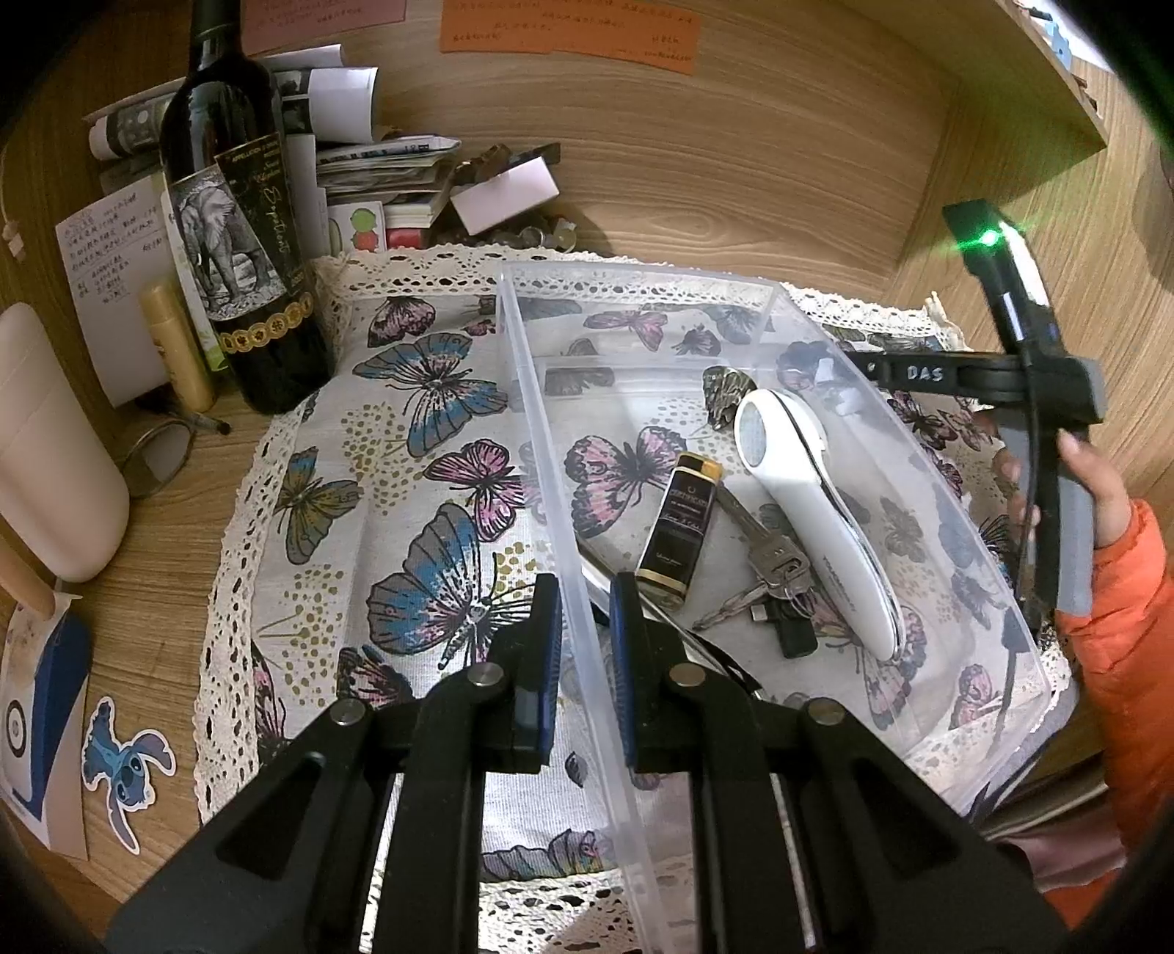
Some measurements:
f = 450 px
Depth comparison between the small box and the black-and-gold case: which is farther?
small box
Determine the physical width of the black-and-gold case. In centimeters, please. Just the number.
2.2
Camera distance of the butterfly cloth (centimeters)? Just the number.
20.2
